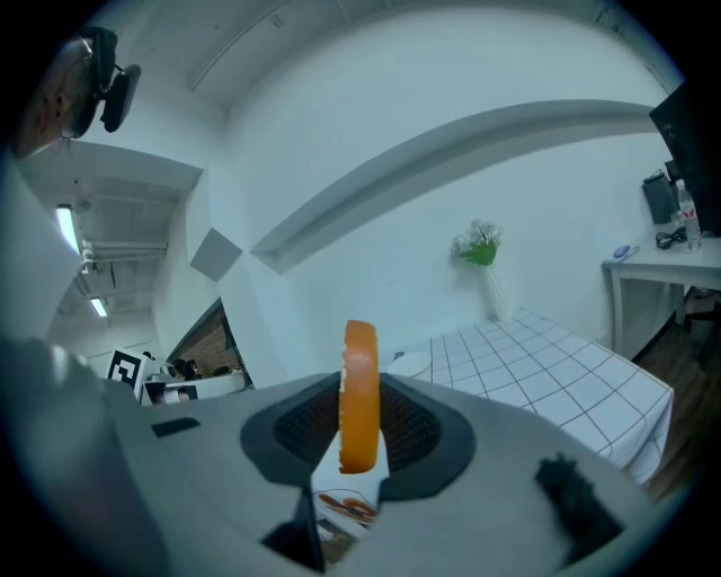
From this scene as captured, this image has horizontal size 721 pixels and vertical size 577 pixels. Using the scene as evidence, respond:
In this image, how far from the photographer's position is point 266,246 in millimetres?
817

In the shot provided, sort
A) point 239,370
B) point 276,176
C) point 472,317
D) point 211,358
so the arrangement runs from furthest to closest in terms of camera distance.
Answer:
1. point 211,358
2. point 239,370
3. point 276,176
4. point 472,317

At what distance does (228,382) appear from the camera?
165 millimetres

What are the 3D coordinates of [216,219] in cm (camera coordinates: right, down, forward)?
(-71.7, -33.7, 65.5)

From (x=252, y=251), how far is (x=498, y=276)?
1100mm

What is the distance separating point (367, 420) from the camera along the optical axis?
84 millimetres

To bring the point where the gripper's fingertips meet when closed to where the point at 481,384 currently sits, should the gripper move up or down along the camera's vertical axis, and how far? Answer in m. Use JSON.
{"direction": "down", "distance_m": 0.155}

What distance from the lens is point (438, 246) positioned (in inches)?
24.59

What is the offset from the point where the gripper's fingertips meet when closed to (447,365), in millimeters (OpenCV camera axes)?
(250, 169, 319)

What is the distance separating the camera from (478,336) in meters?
0.495

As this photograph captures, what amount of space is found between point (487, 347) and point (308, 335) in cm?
82.1

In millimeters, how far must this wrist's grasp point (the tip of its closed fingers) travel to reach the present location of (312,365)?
892

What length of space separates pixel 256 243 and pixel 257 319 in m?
0.376

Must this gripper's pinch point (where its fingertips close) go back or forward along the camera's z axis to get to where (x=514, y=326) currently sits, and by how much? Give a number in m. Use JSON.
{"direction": "forward", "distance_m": 0.322}

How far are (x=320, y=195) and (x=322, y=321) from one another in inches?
23.29

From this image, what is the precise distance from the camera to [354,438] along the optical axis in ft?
0.257

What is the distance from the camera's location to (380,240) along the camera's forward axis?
2.304ft

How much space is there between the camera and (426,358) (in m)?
0.510

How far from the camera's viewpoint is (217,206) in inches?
26.56

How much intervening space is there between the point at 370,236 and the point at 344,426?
0.705 m

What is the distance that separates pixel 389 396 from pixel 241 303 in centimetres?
97.1

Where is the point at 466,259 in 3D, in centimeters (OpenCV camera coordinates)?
(38.1, -10.0, 55.4)

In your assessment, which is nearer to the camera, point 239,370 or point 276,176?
point 276,176

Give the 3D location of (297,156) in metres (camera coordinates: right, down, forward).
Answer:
(-0.289, -0.594, 0.629)

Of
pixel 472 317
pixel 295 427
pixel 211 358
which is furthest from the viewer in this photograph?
pixel 211 358
